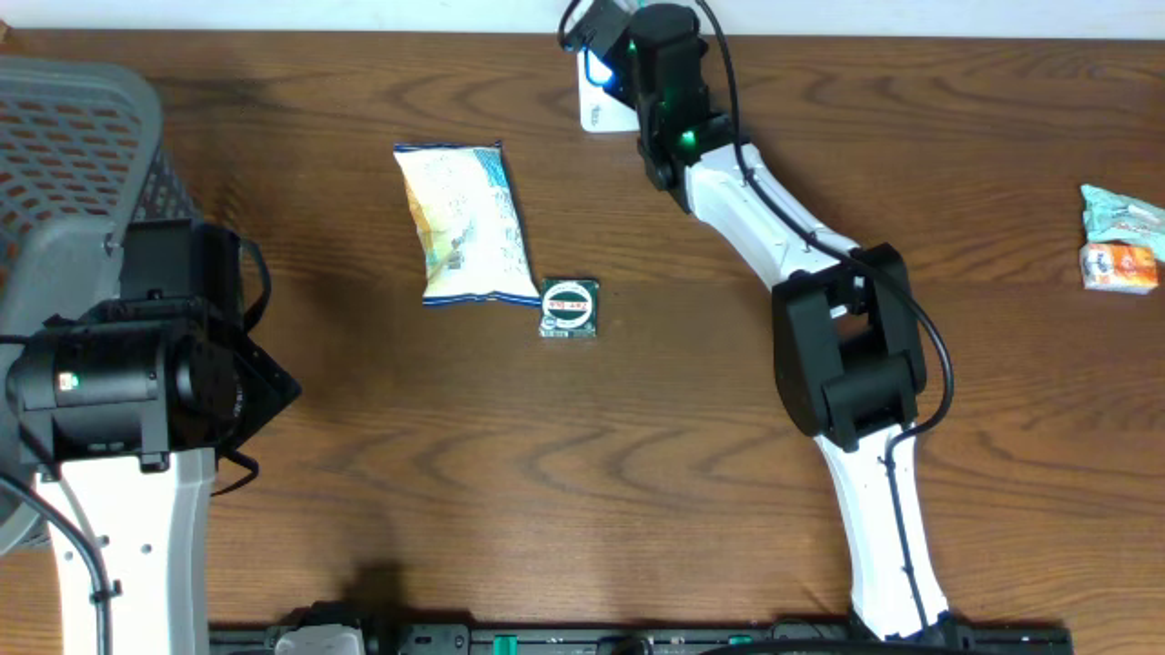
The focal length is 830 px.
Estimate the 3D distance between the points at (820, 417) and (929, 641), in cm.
24.1
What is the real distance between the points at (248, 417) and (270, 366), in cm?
4.7
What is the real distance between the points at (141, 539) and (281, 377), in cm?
23.2
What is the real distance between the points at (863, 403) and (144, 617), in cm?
46.1
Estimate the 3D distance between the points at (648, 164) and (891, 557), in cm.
38.8
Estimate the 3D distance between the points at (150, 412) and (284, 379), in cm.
22.3
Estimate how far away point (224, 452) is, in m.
0.55
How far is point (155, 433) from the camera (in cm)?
37.6
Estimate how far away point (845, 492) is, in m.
0.65
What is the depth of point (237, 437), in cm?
55.8
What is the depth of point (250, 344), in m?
0.60
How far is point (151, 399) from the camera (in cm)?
37.7
